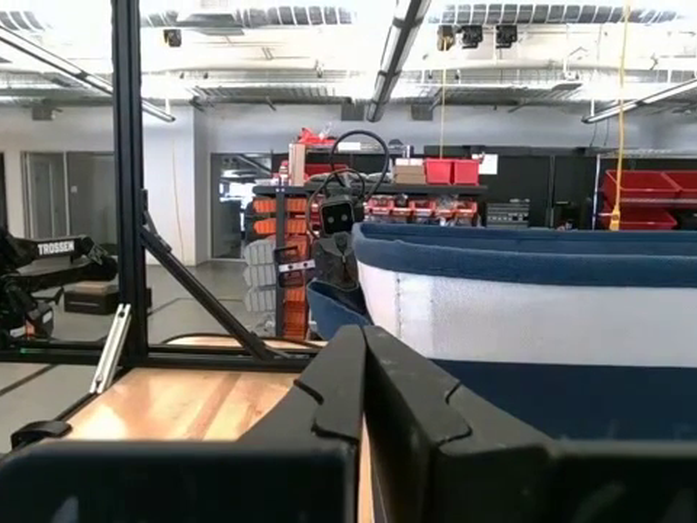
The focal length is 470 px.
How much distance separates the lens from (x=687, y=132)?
4399 millimetres

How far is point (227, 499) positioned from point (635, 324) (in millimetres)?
171

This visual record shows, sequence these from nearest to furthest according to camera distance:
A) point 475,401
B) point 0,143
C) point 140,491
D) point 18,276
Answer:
point 140,491 < point 475,401 < point 18,276 < point 0,143

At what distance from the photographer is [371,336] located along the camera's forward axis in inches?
3.84

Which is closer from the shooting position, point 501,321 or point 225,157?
point 501,321

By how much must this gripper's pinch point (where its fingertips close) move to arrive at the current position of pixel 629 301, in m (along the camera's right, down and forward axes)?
(0.092, -0.006, 0.056)

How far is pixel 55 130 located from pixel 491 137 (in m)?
4.177

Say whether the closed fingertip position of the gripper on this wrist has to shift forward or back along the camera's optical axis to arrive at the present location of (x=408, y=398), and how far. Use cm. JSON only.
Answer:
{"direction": "back", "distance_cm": 3.9}

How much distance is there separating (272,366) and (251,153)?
407.4 cm

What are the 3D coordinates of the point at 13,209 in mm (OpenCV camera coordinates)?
(-3371, -519, 4483)

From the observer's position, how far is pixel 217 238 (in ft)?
15.049

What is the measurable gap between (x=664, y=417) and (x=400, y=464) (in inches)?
5.85

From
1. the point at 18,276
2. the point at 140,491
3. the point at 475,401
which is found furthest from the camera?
the point at 18,276

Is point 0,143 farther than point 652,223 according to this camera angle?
Yes

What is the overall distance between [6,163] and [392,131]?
3816mm

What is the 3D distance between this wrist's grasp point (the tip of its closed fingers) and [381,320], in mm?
63

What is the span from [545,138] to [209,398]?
13.992 ft

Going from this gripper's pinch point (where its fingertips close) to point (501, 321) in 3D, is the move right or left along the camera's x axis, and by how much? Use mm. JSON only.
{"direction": "right", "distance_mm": 50}

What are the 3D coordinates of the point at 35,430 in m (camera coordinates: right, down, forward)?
(-0.370, 0.200, 0.527)

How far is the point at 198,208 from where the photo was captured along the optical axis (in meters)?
4.528

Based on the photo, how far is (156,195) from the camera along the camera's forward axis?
14.690 feet

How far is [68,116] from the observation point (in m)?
4.487

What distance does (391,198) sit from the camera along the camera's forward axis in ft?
7.534

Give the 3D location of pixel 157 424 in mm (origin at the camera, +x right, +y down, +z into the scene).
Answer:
(-240, 205, 572)

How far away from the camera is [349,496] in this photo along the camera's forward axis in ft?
0.121

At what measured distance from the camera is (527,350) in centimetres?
17.1

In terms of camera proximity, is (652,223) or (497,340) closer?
(497,340)
